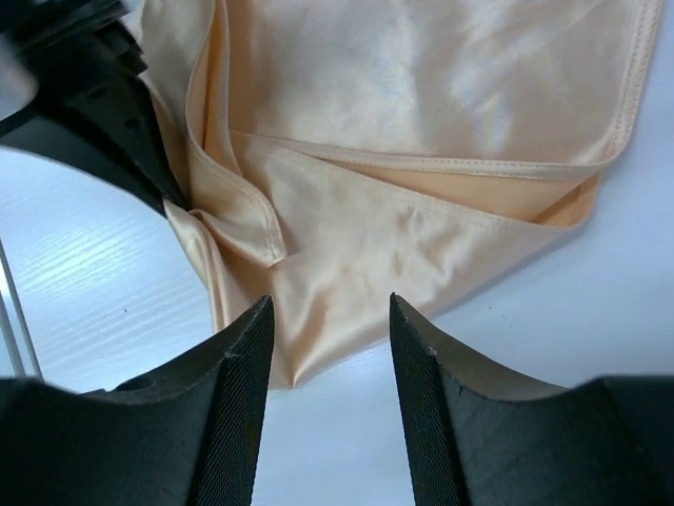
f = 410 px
> The surface at (434, 116) — depth?
[A] 10 cm
[B] 22 cm
[C] 5 cm
[D] 2 cm
B
> how far is the surface at (589, 293) from the surface at (79, 161) in real life
[A] 14 cm
[B] 47 cm
[C] 25 cm
[D] 86 cm
C
> I'd like the distance from the camera to the surface at (79, 161).
[A] 10 cm
[B] 19 cm
B
> Report the depth value at the surface at (482, 244).
[A] 13 cm
[B] 21 cm
[C] 5 cm
[D] 8 cm
B
